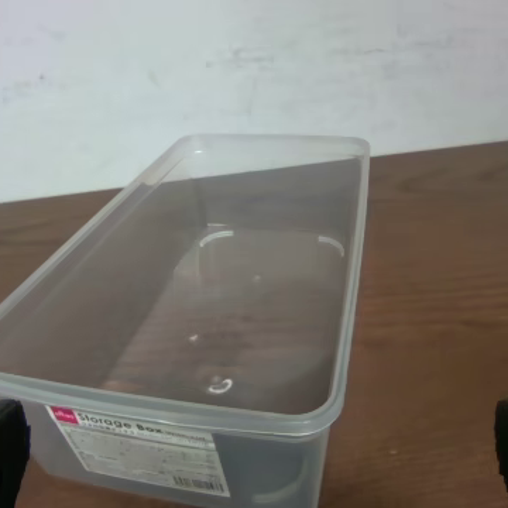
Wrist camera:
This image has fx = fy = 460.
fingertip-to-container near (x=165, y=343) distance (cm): 27.6
